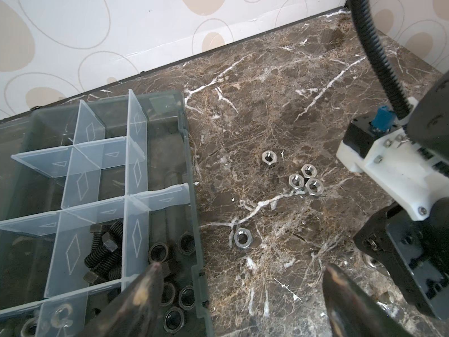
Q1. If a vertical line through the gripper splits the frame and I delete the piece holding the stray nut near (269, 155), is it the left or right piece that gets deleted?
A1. right

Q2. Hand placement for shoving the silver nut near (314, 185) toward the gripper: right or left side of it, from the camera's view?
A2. right

